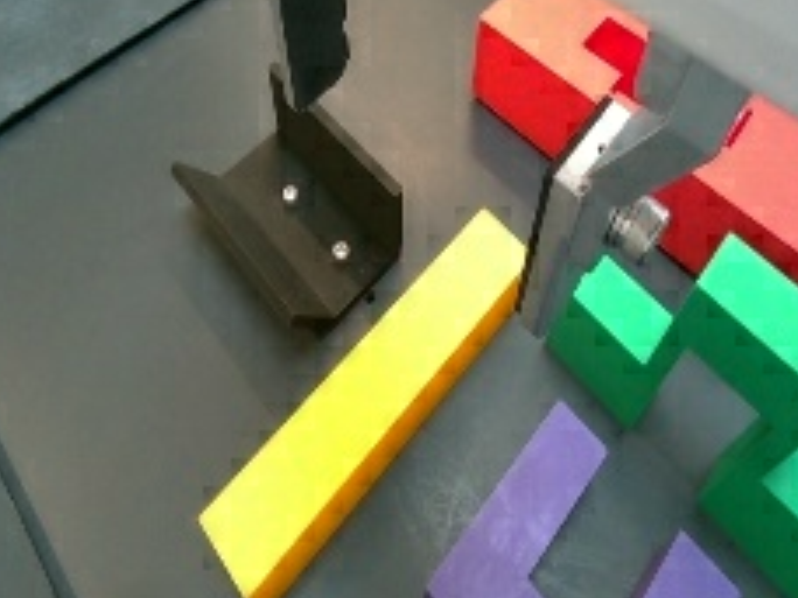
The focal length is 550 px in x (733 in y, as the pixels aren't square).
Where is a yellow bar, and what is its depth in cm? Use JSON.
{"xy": [372, 407], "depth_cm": 27.0}
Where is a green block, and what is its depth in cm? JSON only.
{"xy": [740, 372], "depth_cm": 22.9}
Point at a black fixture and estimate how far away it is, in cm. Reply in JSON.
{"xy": [295, 225], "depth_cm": 35.7}
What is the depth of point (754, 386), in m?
0.226
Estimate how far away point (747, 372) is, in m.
0.226
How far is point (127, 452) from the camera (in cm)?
29.9
